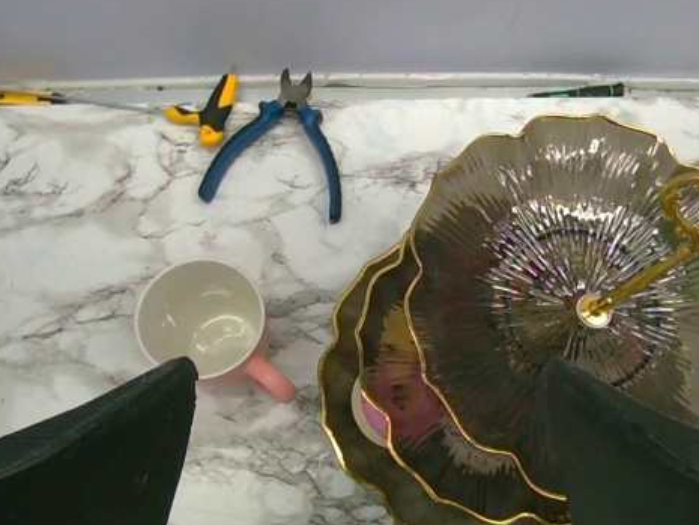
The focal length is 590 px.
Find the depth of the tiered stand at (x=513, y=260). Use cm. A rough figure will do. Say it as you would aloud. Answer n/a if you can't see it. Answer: Twenty-five centimetres
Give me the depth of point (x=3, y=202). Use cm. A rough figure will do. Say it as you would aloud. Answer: Fifty-two centimetres
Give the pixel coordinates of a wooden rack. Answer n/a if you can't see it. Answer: n/a
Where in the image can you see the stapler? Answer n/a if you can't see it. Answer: n/a
